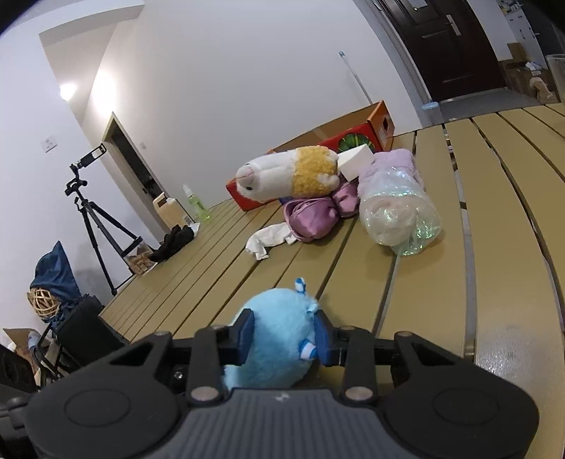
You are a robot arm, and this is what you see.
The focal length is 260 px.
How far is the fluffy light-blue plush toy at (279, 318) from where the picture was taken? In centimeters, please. 13.3 centimeters
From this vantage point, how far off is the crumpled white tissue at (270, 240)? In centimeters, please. 33.7 centimeters
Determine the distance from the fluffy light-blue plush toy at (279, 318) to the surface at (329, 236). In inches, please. 6.6 inches
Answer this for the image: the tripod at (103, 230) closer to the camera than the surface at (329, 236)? no
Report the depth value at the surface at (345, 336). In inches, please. 3.8 inches
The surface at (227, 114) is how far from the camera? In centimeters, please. 192.1 centimeters
